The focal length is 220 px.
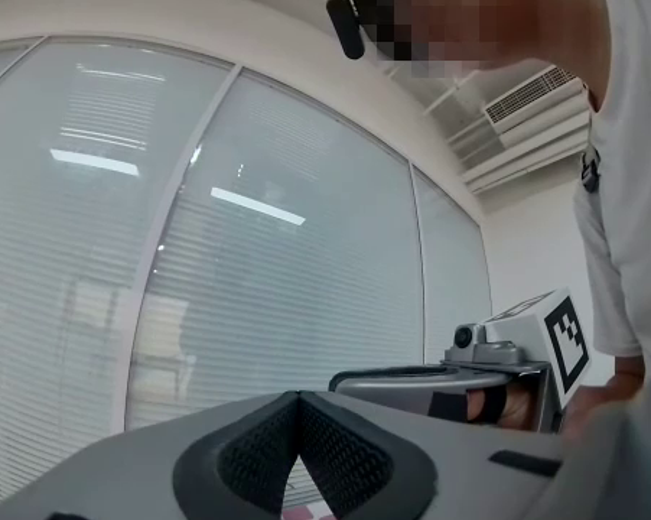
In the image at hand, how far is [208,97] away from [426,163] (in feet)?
4.880

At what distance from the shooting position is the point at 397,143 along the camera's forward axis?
4.497 feet

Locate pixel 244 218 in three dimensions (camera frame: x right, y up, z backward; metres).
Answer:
(-0.240, 0.128, -0.625)

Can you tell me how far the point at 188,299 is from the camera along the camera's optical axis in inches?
18.62

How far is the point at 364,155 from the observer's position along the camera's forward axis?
108.5 cm

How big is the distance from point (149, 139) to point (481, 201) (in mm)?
2831

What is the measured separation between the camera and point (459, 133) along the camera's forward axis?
200.5cm

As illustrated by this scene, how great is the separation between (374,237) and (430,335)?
1.761 ft

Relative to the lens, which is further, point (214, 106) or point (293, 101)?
point (293, 101)

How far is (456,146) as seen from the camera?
215.1 centimetres

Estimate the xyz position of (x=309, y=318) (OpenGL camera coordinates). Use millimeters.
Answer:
(-46, -178, -643)

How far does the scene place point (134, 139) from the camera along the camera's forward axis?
1.608 feet

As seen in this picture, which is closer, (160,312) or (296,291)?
(160,312)

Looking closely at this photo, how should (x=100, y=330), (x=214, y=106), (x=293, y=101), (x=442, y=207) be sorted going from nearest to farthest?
(x=100, y=330) → (x=214, y=106) → (x=293, y=101) → (x=442, y=207)

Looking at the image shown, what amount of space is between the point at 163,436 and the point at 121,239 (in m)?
0.599

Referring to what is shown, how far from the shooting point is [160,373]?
0.383 metres

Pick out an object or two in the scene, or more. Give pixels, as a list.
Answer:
- blinds (51,278)

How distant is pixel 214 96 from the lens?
69.6cm
